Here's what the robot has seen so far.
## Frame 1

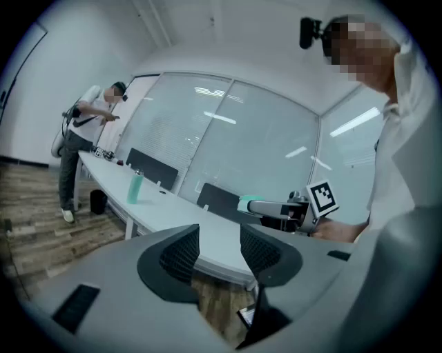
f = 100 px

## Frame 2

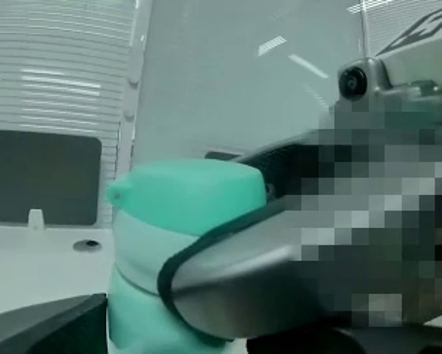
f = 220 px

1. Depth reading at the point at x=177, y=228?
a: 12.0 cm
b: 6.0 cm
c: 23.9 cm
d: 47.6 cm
b: 6.0 cm
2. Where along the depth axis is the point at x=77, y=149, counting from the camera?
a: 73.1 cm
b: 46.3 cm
b: 46.3 cm
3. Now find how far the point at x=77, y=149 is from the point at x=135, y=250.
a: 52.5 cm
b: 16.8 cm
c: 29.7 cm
a: 52.5 cm
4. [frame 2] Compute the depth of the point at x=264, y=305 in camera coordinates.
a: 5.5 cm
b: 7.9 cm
a: 5.5 cm
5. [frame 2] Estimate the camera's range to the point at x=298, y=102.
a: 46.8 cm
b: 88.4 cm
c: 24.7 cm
b: 88.4 cm
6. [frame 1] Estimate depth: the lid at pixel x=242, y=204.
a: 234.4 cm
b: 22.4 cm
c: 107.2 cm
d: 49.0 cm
b: 22.4 cm
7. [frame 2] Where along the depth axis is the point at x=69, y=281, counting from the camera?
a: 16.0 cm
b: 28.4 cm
b: 28.4 cm
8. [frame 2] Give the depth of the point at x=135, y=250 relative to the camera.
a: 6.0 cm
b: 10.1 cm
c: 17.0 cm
a: 6.0 cm
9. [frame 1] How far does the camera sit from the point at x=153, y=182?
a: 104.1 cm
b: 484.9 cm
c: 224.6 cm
a: 104.1 cm
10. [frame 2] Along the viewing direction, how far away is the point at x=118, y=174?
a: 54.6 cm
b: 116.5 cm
a: 54.6 cm
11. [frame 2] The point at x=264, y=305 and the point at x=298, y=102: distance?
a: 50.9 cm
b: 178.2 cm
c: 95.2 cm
c: 95.2 cm
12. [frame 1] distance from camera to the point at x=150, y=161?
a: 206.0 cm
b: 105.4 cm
b: 105.4 cm
